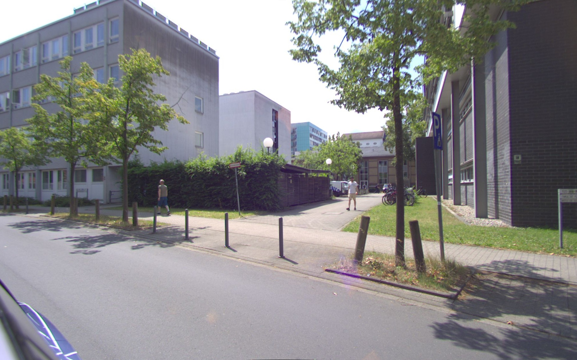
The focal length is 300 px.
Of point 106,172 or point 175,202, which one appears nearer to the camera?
point 175,202

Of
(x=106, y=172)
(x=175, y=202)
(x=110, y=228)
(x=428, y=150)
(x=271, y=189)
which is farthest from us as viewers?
(x=428, y=150)

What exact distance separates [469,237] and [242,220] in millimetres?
7749

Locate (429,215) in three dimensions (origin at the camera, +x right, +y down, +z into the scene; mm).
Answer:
(6025, 1469, 12395)

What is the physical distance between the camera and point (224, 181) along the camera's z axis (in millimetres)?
17011

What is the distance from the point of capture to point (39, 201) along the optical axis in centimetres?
2592

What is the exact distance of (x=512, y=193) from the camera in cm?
950

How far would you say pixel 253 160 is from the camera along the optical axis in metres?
16.0

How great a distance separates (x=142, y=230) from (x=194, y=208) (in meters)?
7.98

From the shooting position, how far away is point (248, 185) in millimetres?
16241

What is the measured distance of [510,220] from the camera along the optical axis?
977 centimetres

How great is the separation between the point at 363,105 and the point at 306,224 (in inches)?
232

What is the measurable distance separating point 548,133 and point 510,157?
1.17 meters

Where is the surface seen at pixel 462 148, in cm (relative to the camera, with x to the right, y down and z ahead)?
(1128, -190, 1897)

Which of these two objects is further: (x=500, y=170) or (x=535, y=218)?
(x=500, y=170)

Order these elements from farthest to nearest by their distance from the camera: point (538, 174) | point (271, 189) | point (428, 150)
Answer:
point (428, 150) → point (271, 189) → point (538, 174)

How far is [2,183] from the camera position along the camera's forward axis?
30.3 m

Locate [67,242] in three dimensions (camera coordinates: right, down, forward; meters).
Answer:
(-5.75, 1.64, 7.97)

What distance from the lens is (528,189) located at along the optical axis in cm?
939

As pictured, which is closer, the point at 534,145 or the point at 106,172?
the point at 534,145

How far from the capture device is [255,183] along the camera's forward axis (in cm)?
1607

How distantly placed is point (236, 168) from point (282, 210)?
348 cm

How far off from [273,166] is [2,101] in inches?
1267
